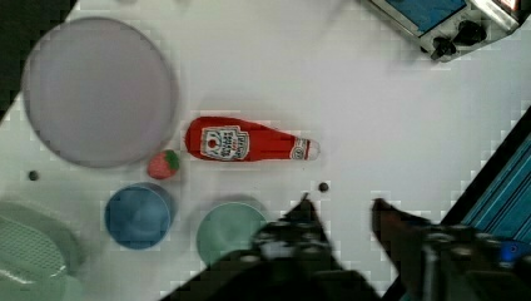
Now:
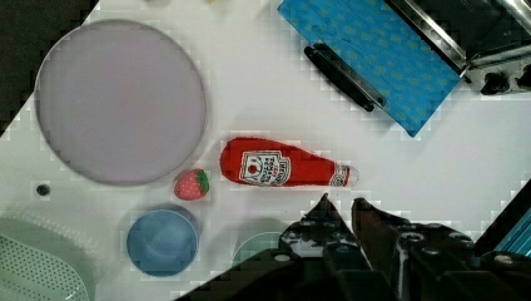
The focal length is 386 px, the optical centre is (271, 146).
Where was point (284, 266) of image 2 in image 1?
on the gripper
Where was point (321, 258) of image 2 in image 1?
on the gripper
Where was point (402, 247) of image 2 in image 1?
on the gripper
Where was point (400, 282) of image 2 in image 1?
on the gripper
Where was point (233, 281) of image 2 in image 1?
on the gripper
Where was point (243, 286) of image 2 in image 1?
on the gripper
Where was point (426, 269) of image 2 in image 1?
on the gripper
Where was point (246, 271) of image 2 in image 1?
on the gripper
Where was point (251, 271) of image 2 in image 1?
on the gripper
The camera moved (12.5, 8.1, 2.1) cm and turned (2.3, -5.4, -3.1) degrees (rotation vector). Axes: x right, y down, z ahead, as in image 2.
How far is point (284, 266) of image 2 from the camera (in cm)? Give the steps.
In image 1: it moves with the camera, so can't triangulate
Depth ≈ 10.2 cm
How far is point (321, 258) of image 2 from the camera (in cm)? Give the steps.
In image 1: it moves with the camera, so can't triangulate
Depth ≈ 11.0 cm
